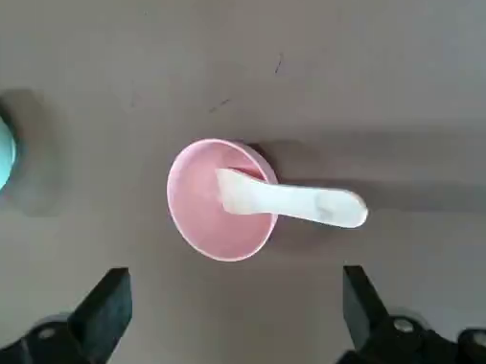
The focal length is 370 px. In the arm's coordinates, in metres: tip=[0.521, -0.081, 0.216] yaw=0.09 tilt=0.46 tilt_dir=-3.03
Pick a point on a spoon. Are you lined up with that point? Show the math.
Spoon: at (246, 194)
Spot straight below the gripper: (323, 197)
Offset right in the image ≈ -0.094 m
Offset up in the image ≈ -0.024 m
Image right, in the arm's axes = (cos(yaw), sin(yaw)) = (cos(0.09), sin(0.09)) = (0.996, 0.090)
Image up, in the arm's axes = (-sin(yaw), cos(yaw)) = (-0.090, 0.996)
Move = offset right × image right + offset up × image up = -0.094 × (0.996, 0.090) + (-0.024) × (-0.090, 0.996) = (-0.091, -0.032) m
Goal = tip + move = (0.521, -0.081) + (-0.091, -0.032) = (0.430, -0.113) m
Distance to move = √((-0.091)² + (-0.032)²) = 0.096 m
Lined up (within 0.02 m)? 0.096 ≥ 0.02, so no
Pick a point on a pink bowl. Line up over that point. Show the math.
Pink bowl: at (223, 236)
Spot straight below the gripper: (323, 197)
Offset right in the image ≈ -0.124 m
Offset up in the image ≈ -0.072 m
Image right, in the arm's axes = (cos(yaw), sin(yaw)) = (cos(0.09), sin(0.09)) = (0.996, 0.090)
Image up, in the arm's axes = (-sin(yaw), cos(yaw)) = (-0.090, 0.996)
Move = offset right × image right + offset up × image up = -0.124 × (0.996, 0.090) + (-0.072) × (-0.090, 0.996) = (-0.117, -0.083) m
Goal = tip + move = (0.521, -0.081) + (-0.117, -0.083) = (0.404, -0.164) m
Distance to move = √((-0.117)² + (-0.083)²) = 0.143 m
Already lined up (within 0.02 m)? 0.143 ≥ 0.02, so no
